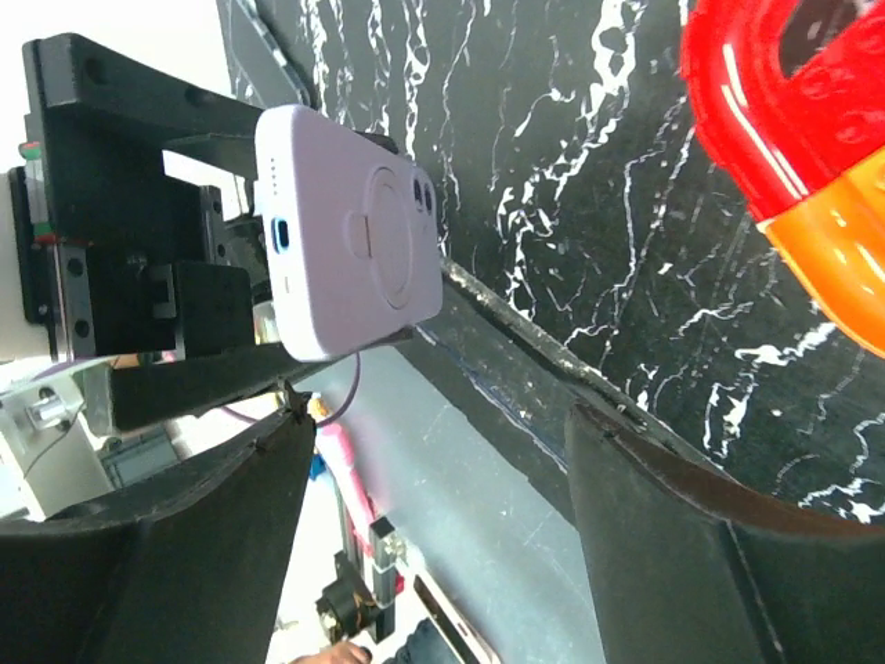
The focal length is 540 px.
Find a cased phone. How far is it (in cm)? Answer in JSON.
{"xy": [349, 208], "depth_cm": 17.5}
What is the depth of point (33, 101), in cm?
16.1
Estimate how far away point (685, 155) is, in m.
0.244
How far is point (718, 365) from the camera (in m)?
0.272
